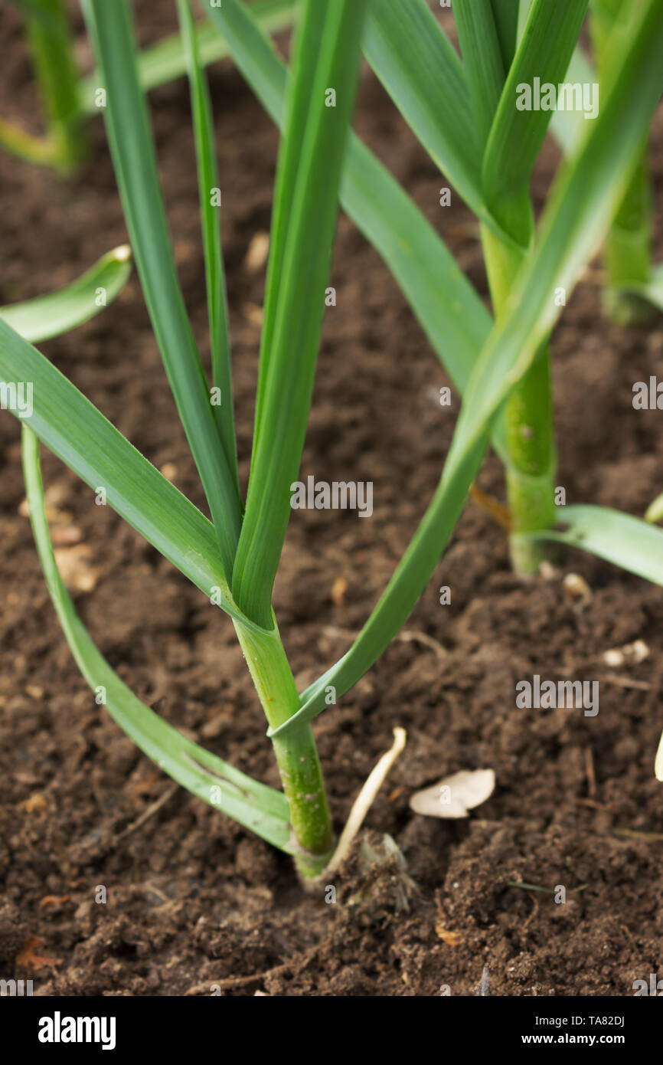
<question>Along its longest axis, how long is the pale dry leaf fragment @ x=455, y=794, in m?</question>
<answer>approximately 0.029 metres</answer>
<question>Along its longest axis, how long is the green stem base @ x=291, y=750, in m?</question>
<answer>approximately 0.073 metres</answer>
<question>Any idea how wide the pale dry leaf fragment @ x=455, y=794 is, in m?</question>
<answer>approximately 0.014 metres</answer>
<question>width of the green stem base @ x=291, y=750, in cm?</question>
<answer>approximately 1.2 centimetres</answer>
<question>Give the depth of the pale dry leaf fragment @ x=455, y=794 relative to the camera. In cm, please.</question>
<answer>approximately 53.8 centimetres</answer>
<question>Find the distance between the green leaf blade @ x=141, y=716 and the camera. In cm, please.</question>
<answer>approximately 49.8 centimetres</answer>
